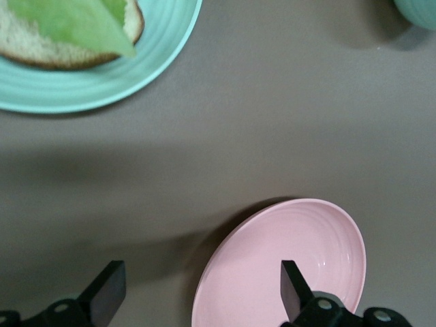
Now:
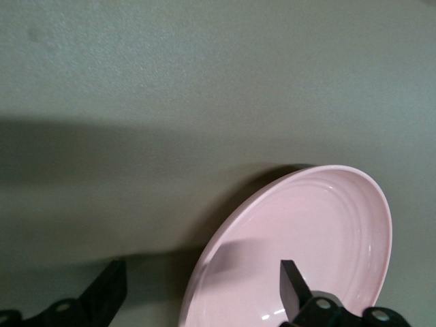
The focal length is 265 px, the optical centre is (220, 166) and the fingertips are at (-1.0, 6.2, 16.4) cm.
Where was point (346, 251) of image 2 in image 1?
[330, 260]
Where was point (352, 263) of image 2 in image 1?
[337, 270]
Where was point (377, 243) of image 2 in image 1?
[354, 257]
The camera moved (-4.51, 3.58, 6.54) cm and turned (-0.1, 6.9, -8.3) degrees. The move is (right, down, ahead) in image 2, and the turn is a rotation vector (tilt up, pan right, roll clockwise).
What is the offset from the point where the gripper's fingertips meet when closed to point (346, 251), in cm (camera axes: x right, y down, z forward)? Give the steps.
In image 1: (330, 260)
Lens distortion: small
Corrected for the turn = (330, 260) rotated by (0.1, -6.9, 8.3) degrees = (280, 268)
Parallax in x = 280 − 346 = -66 px
Pixels from centre = 280 − 220 = 60 px
Depth = (focal length × move right − pixels from centre × move ahead) / parallax = (265 × (-4.51) − 60 × 6.54) / (-66) = (-1195.15 − 392.4) / (-66) = -1587.55 / (-66) = 24.1 cm
Right of the camera ≈ 11.6 cm
Down from the camera ≈ 7.8 cm
Offset = (right, down, depth) − fingertips = (11.6, 7.8, 24.1) − (-1.0, 6.2, 16.4) = (12.6, 1.6, 7.7) cm
Between the fingers? no
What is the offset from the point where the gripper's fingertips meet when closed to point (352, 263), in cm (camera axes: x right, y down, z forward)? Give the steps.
In image 1: (337, 270)
Lens distortion: small
Corrected for the turn = (337, 270) rotated by (0.1, -6.9, 8.3) degrees = (285, 278)
Parallax in x = 285 − 352 = -67 px
Pixels from centre = 285 − 220 = 65 px
Depth = (focal length × move right − pixels from centre × move ahead) / parallax = (265 × (-4.51) − 65 × 6.54) / (-67) = (-1195.15 − 425.1) / (-67) = -1620.25 / (-67) = 24.2 cm
Right of the camera ≈ 12.2 cm
Down from the camera ≈ 9.0 cm
Offset = (right, down, depth) − fingertips = (12.2, 9.0, 24.2) − (-1.0, 6.2, 16.4) = (13.2, 2.8, 7.8) cm
Between the fingers? no
